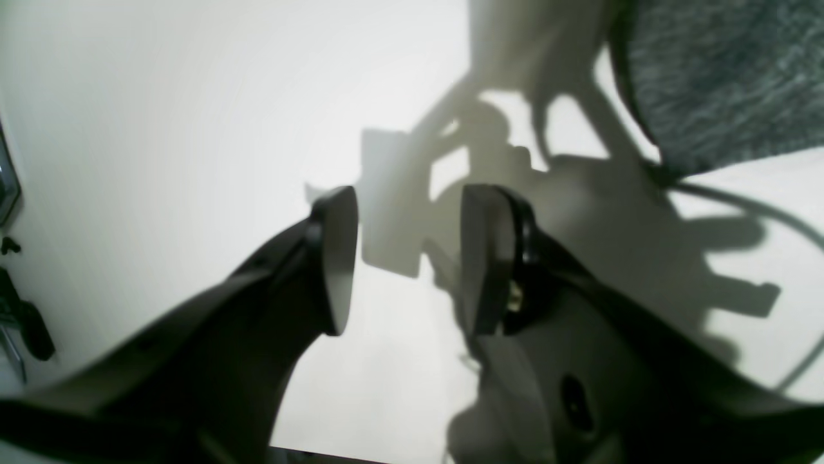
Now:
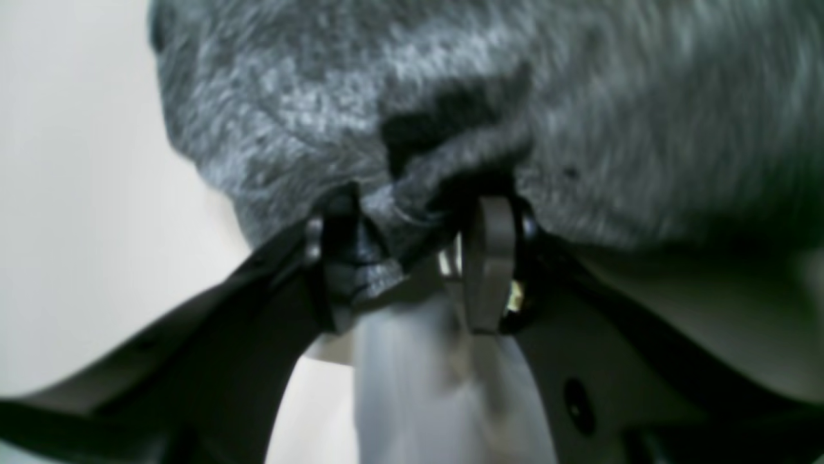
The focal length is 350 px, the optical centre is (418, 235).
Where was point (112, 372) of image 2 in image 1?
on the gripper
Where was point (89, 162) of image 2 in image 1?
out of view
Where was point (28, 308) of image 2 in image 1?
[173, 58]
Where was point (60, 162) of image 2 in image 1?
out of view
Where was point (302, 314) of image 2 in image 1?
on the gripper
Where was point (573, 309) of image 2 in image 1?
on the gripper
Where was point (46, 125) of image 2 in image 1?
out of view
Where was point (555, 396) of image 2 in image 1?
on the gripper
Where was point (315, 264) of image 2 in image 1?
on the gripper
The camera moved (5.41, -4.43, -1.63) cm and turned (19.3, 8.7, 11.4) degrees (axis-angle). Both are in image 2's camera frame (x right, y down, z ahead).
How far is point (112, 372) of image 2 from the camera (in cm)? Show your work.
Match in image 1: it moves with the camera, so can't triangulate
Depth ≈ 5.0 cm
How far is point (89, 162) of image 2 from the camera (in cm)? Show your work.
Match in image 1: out of view, so can't triangulate
Depth ≈ 16.2 cm
